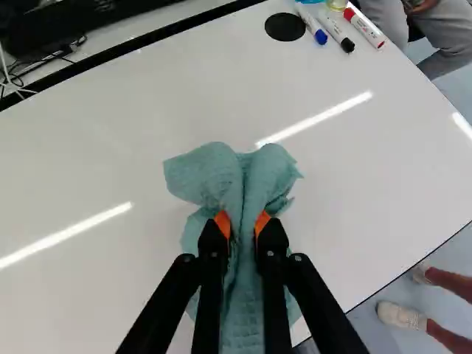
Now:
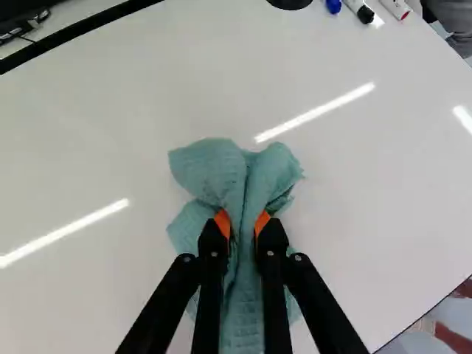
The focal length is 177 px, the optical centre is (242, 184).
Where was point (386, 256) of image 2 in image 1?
[361, 234]
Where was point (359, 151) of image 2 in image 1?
[341, 154]
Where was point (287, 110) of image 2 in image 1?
[284, 121]
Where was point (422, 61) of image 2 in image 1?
[395, 81]
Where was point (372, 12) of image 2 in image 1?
[353, 44]
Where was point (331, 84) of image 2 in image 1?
[319, 101]
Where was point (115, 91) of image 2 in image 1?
[147, 106]
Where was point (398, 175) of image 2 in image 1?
[371, 172]
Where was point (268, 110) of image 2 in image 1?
[269, 121]
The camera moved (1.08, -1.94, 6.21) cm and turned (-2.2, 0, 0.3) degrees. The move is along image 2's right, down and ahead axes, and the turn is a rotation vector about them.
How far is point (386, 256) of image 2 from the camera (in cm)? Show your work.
In image 1: (361, 234)
Lens distortion: small
Corrected for the turn = (361, 234) rotated by (2.2, 0, -0.3) degrees = (360, 226)
Parallax in y = 226 - 256 = -30 px
Pixels from centre = 226 - 184 = 42 px
Depth = (focal length * move down - pixels from centre * move ahead) / parallax = (177 * (-1.94) - 42 * 6.21) / (-30) = (-343.38 - 260.82) / (-30) = -604.2 / (-30) = 20.1 cm
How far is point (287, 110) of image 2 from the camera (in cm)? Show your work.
In image 1: (284, 121)
Lens distortion: small
Corrected for the turn = (284, 121) rotated by (2.2, 0, -0.3) degrees = (284, 113)
Parallax in x = 284 - 287 = -3 px, too small to triangulate
Depth by eye ≈ 25.2 cm
